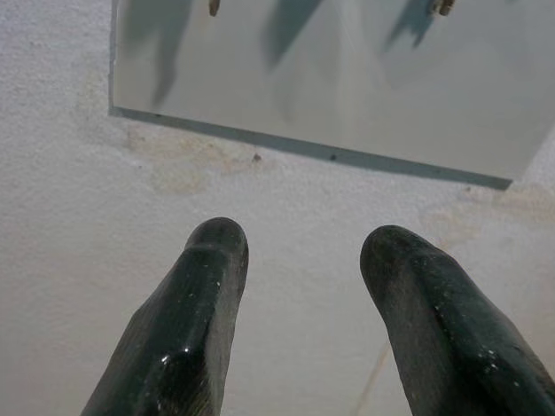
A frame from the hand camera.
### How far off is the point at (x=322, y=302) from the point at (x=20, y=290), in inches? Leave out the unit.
9

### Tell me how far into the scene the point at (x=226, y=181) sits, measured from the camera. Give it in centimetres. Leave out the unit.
24

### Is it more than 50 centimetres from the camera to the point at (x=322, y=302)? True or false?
False.

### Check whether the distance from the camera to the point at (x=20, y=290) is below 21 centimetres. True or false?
False.

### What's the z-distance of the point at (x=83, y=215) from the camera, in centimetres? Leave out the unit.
24

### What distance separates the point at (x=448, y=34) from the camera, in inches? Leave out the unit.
8

